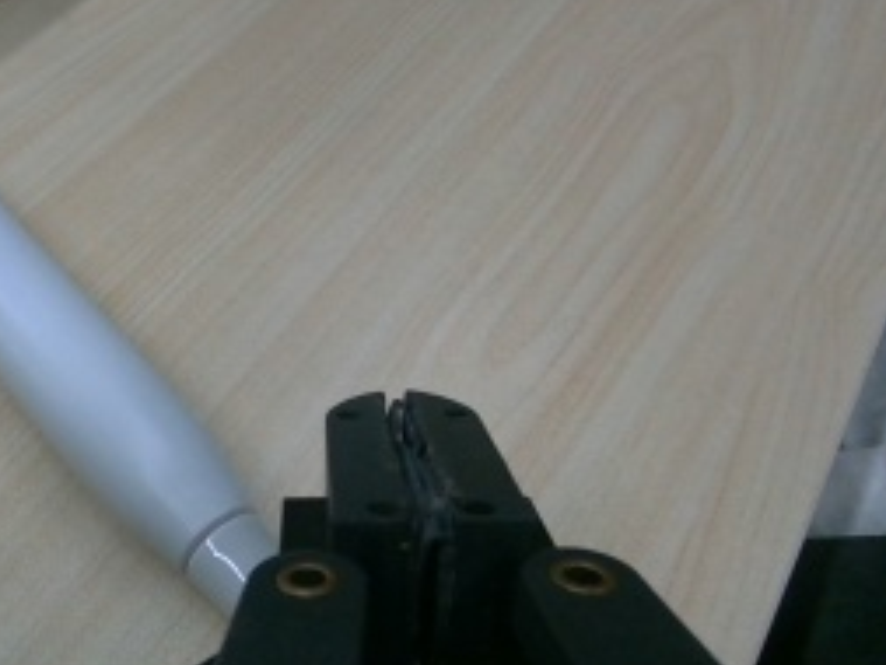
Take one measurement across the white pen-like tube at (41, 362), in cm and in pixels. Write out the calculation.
True size: about 2.5 cm
Opposite edges: (7, 391), (101, 313)
Apparent size = sqrt((101 - 7)^2 + (391 - 313)^2) = 122 px
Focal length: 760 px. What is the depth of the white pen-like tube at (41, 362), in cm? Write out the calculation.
Depth = focal length * true size / apparent size = 760 * 2.5 / 122 = 15.6 cm
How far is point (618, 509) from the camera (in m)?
0.143
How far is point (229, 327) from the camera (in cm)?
17.1
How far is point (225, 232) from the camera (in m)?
0.188
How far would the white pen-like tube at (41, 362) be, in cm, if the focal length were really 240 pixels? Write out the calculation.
Depth = focal length * true size / apparent size = 240 * 2.5 / 122 = 4.9 cm
